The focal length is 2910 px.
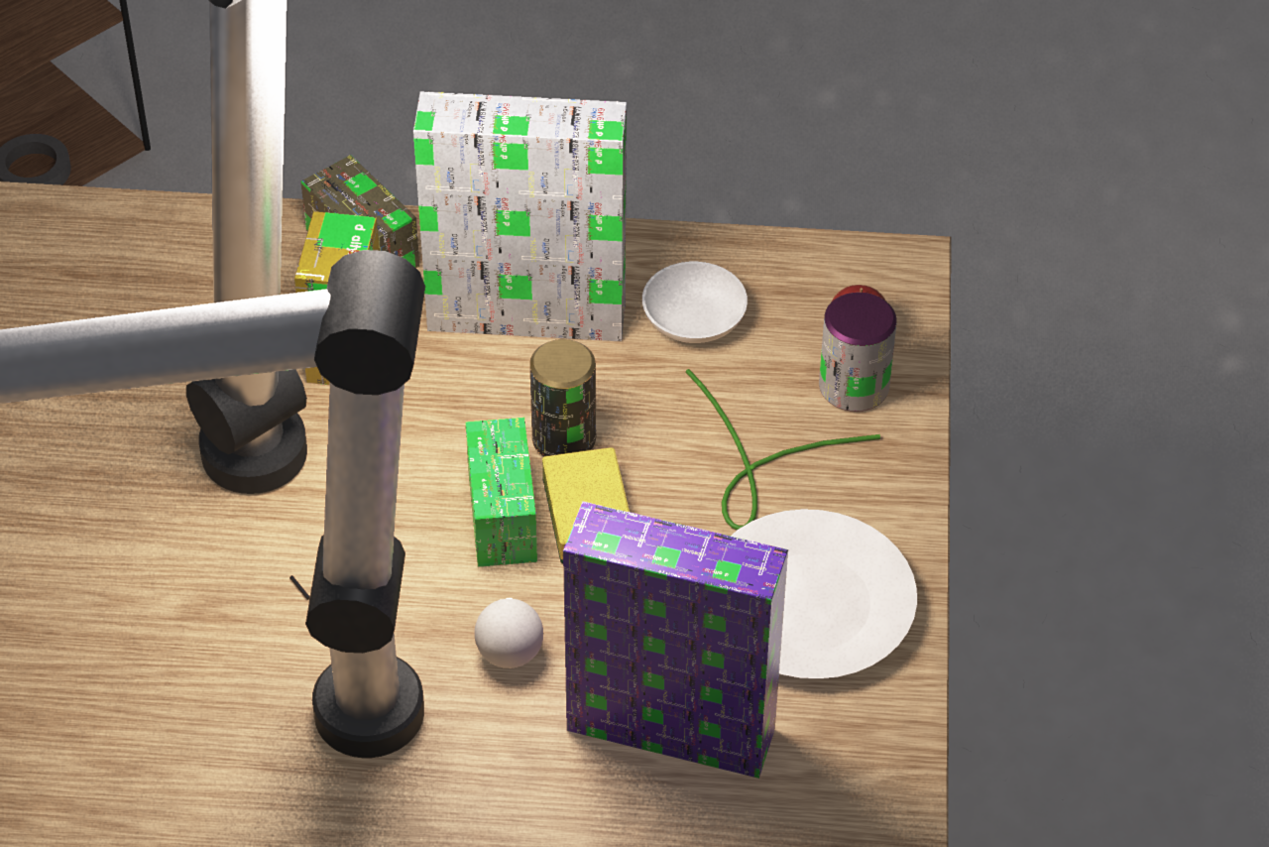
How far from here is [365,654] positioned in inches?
104.30

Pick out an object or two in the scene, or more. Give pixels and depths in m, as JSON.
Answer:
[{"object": "can", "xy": [857, 351], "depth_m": 2.952}]

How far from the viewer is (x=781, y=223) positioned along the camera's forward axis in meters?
4.286

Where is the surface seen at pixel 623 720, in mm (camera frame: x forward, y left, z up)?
(2722, 11, -278)

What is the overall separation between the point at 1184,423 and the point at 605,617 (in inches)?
64.66

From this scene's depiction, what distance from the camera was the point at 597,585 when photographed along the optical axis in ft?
8.453

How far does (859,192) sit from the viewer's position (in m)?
4.329

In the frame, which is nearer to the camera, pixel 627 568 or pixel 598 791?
pixel 627 568

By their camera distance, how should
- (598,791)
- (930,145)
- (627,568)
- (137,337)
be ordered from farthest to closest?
(930,145) > (598,791) > (627,568) > (137,337)

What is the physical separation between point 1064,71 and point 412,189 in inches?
40.58

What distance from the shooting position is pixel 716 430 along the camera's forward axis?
300.9cm

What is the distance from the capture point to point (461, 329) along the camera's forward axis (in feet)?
10.143

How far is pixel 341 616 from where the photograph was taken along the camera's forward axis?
258.5 centimetres

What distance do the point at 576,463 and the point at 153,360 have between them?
663 mm

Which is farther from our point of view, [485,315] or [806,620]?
[485,315]

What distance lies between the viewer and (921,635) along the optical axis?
111.79 inches

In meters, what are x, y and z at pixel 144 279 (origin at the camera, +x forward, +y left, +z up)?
(3.145, 0.530, 0.156)

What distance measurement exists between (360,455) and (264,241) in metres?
0.315
